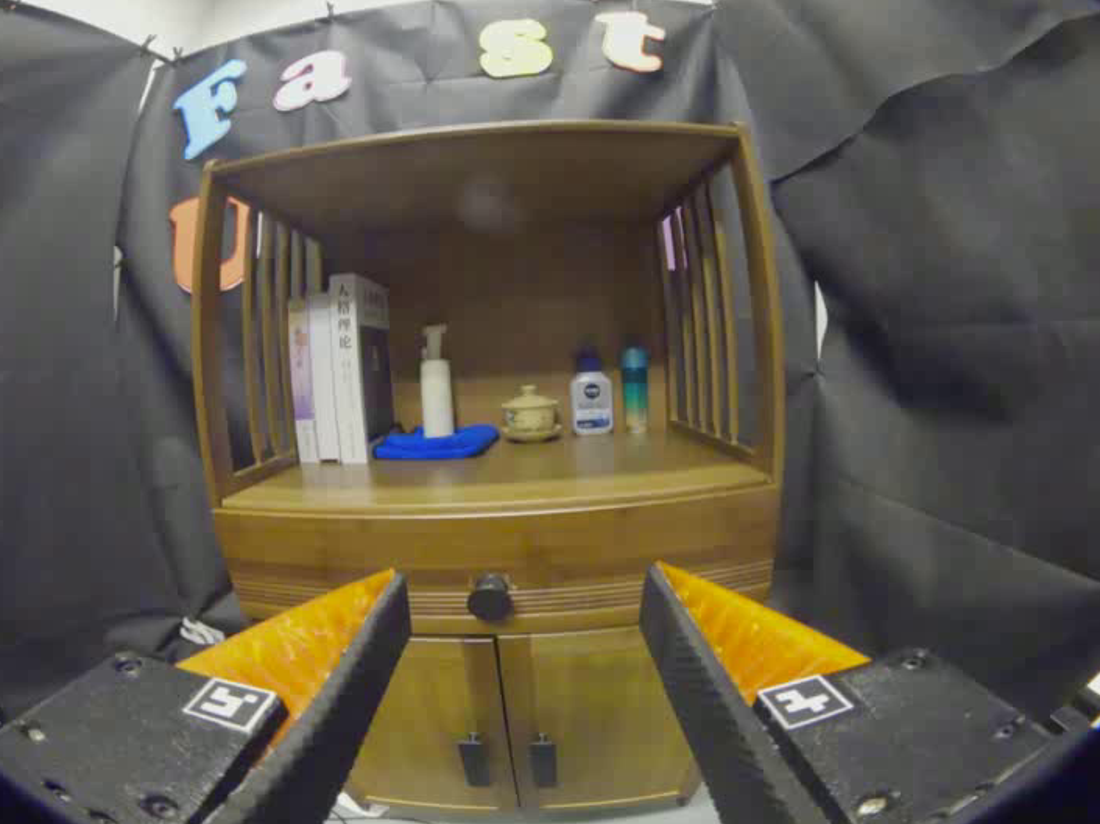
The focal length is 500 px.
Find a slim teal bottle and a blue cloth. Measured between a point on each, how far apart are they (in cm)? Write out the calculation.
Slim teal bottle: at (634, 352), depth ≈ 71.5 cm
Blue cloth: at (407, 446), depth ≈ 62.6 cm
Offset across the image ≈ 34.0 cm
Depth offset = 71.5 - 62.6 = 8.9 cm
Total distance = sqrt(offset across the image^2 + depth offset^2) = sqrt(34.0^2 + 8.9^2) = 35.1 cm
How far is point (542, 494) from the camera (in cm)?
44.4
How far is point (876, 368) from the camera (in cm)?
81.2
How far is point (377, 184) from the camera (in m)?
0.515
